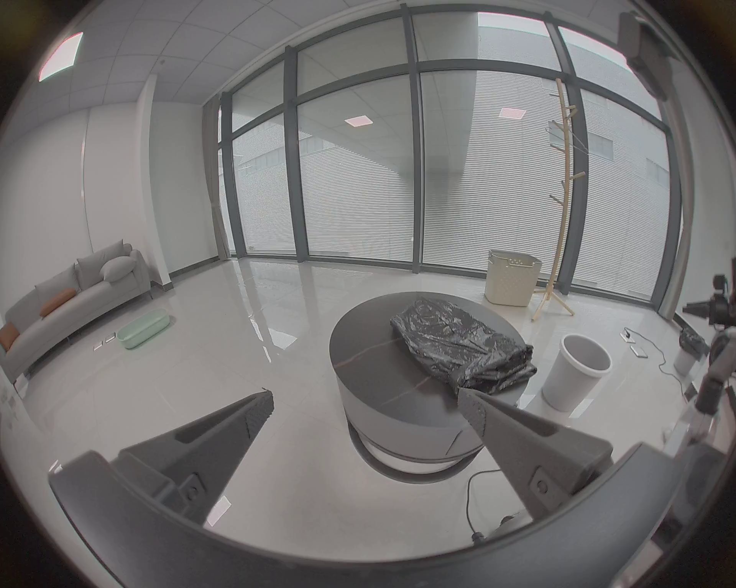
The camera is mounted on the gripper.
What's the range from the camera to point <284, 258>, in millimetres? about 2675 mm
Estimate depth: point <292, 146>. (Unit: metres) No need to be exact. about 1.91 m
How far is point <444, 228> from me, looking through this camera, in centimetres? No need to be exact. about 178 cm
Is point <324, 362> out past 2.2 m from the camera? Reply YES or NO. NO
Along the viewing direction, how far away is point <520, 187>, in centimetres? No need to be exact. about 134 cm
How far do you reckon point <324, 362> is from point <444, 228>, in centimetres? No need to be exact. about 161 cm
